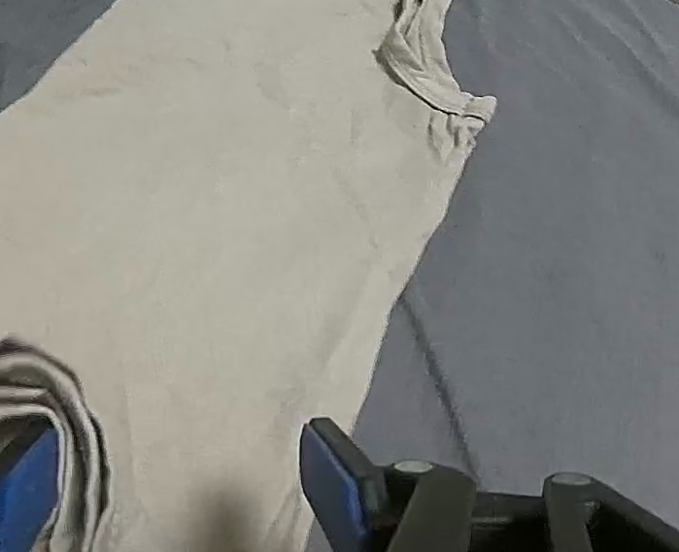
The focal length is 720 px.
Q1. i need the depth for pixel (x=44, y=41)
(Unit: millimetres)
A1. 307 millimetres

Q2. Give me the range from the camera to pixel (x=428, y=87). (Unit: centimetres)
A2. 33.8 centimetres

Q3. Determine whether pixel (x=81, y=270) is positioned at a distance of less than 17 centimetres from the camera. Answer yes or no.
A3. No

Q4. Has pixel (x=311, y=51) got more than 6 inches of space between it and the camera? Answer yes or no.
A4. Yes

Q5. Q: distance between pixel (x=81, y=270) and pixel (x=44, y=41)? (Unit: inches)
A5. 5.5 inches

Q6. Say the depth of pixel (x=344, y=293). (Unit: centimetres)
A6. 26.1 centimetres

